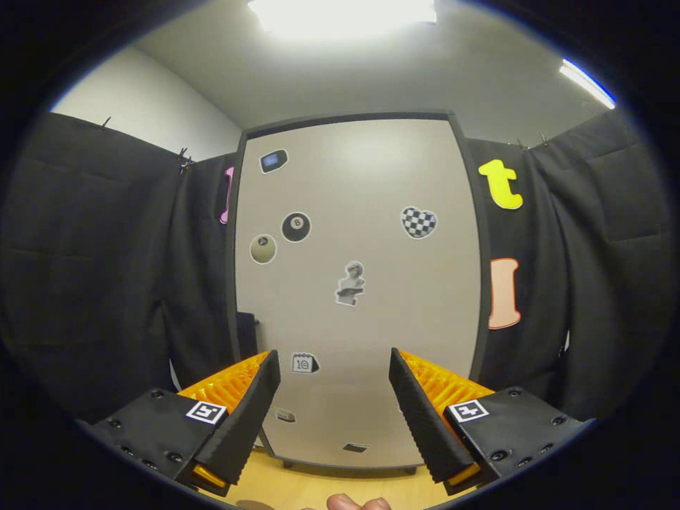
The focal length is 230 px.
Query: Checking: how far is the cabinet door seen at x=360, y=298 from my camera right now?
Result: 11.7 in
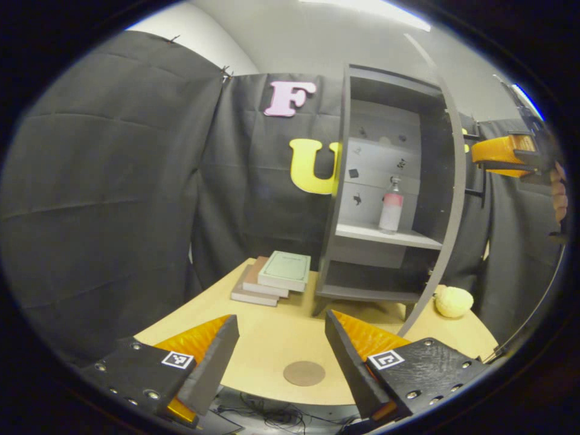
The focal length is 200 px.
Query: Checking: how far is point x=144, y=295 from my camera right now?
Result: 25.8 in
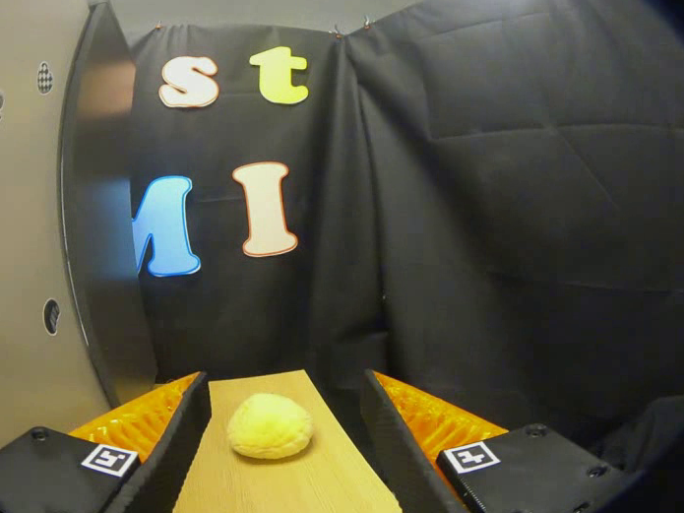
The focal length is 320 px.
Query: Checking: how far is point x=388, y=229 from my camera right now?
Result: 36.3 in
